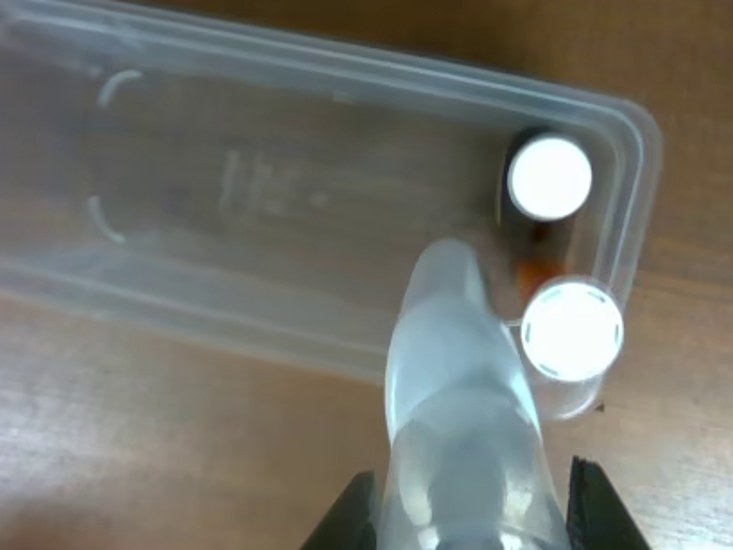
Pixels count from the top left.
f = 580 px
Let me know the depth of the point at (631,233). Give it in cm.
=> approximately 31.0 centimeters
The point at (732,97) and the point at (248,489): how much farther off is the second one? Give it in cm.
=> approximately 9.5 centimeters
How far into the scene is the point at (18,183), counting from the camera? Give it in cm.
=> approximately 39.1 centimeters
Checking: how far is the point at (660,395) from my camera right now? Give it in cm.
=> approximately 31.7 centimeters
